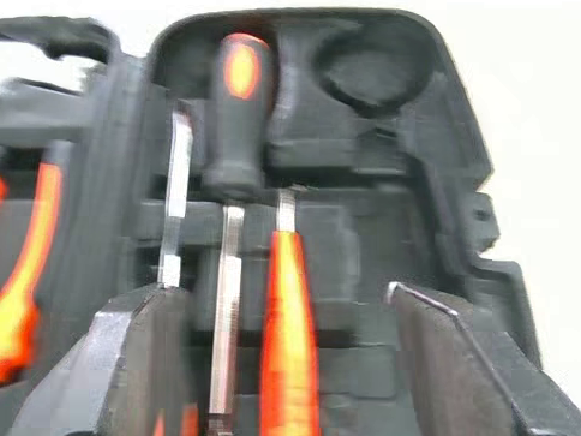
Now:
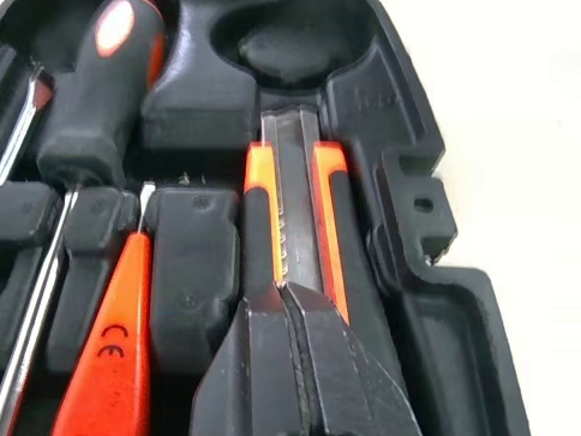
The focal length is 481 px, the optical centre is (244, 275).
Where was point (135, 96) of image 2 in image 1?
[262, 127]
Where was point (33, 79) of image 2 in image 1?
[175, 109]
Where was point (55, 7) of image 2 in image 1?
[181, 44]
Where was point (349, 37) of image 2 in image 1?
[416, 63]
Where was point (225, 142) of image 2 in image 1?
[331, 163]
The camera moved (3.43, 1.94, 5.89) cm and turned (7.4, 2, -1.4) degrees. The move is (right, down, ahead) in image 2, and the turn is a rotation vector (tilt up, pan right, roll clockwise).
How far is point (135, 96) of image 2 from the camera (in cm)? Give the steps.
Match in image 1: (262, 127)
Lens distortion: small
With the camera's turn undone = (262, 127) rotated by (-7.4, -2, 1.4) degrees = (248, 193)
Shift in x = 248 - 135 = 113 px
Pixels from centre = 248 - 244 = 4 px
Depth = (focal length * move right - pixels from centre * move ahead) / shift = (481 * 3.43 - 4 * 5.89) / 113 = (1649.83 - 23.56) / 113 = 1626.27 / 113 = 14.4 cm
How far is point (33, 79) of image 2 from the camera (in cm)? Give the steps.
Match in image 1: (175, 109)
Lens distortion: small
With the camera's turn undone = (175, 109) rotated by (-7.4, -2, 1.4) degrees = (164, 173)
Shift in x = 164 - 33 = 131 px
Pixels from centre = 164 - 244 = -80 px
Depth = (focal length * move right - pixels from centre * move ahead) / shift = (481 * 3.43 - (-80) * 5.89) / 131 = (1649.83 - (-471.2)) / 131 = 2121.03 / 131 = 16.2 cm
